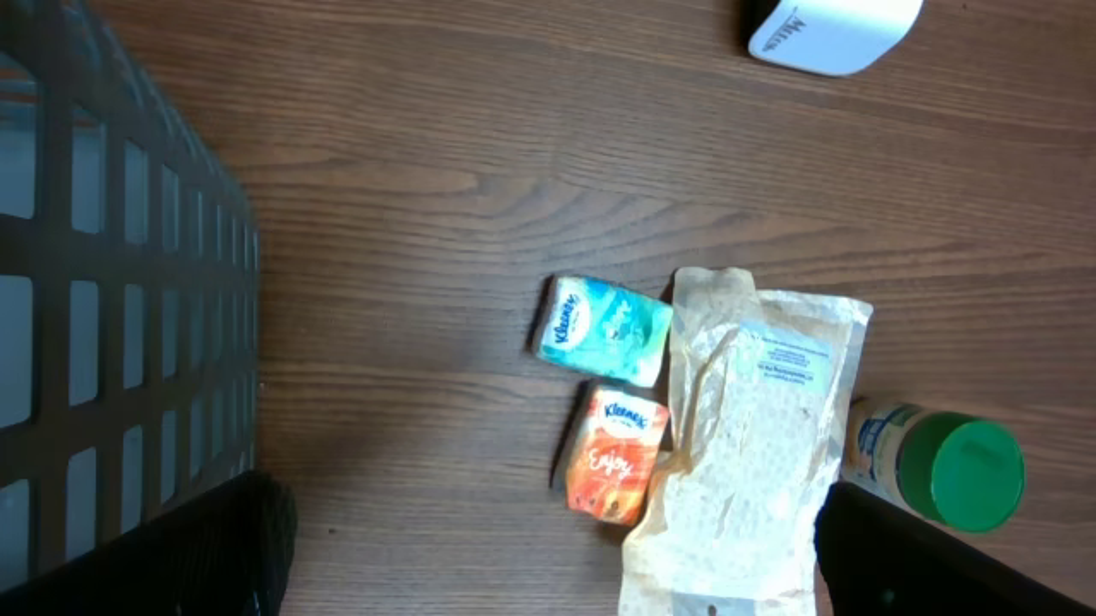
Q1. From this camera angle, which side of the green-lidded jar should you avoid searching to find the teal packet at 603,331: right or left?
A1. right

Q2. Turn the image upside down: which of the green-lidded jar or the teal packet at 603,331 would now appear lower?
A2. the teal packet

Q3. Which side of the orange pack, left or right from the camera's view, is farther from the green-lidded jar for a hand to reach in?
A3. left

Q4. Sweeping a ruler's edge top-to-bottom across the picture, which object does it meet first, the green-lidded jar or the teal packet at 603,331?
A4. the teal packet

